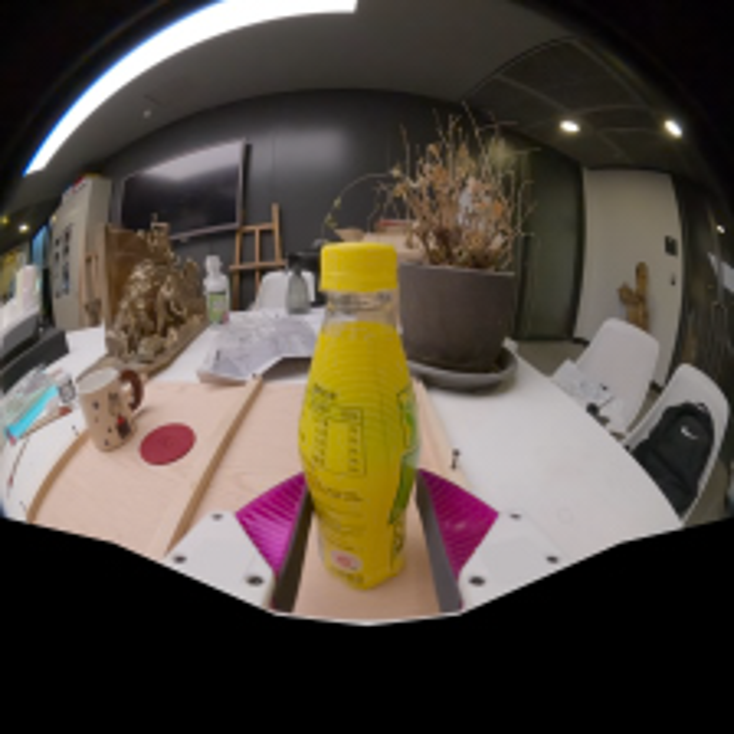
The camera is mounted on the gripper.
### Does the yellow bottle measure under 11 cm across?
[a] Yes [b] No
a

### Relative to the round dark red coaster at (x=165, y=444), where is the yellow bottle at (x=358, y=430) along the camera's left/right, up/down and forward/back axes?
[a] 26.9 cm right, 7.9 cm up, 19.0 cm back [b] 26.9 cm right, 7.9 cm down, 19.0 cm back [c] 26.9 cm left, 7.9 cm down, 19.0 cm back [d] 26.9 cm left, 7.9 cm up, 19.0 cm back
a

